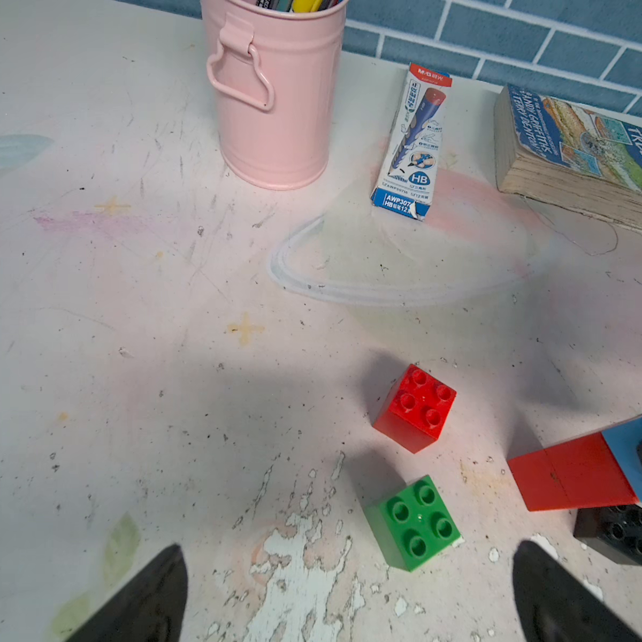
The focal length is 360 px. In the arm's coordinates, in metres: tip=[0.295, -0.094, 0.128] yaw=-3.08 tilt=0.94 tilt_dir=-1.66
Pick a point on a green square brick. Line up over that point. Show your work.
Green square brick: at (412, 525)
Going straight down, the gripper lands at: (305, 540)
Gap right in the image ~ 0.049 m
Gap up in the image ~ 0.007 m
Image right, in the arm's axes = (cos(yaw), sin(yaw)) = (cos(-3.08), sin(-3.08)) = (-0.998, -0.062)
Image up, in the arm's axes = (-sin(yaw), cos(yaw)) = (0.062, -0.998)
Move = gap right * image right + gap up * image up = 0.049 * (-0.998, -0.062) + 0.007 * (0.062, -0.998) = (-0.048, -0.010) m
New position = tip + move = (0.295, -0.094) + (-0.048, -0.010) = (0.247, -0.104) m
Distance to move = sqrt((-0.048)**2 + (-0.010)**2) = 0.049 m
Already lined up (within 0.02 m)? 0.049 >= 0.02, so no
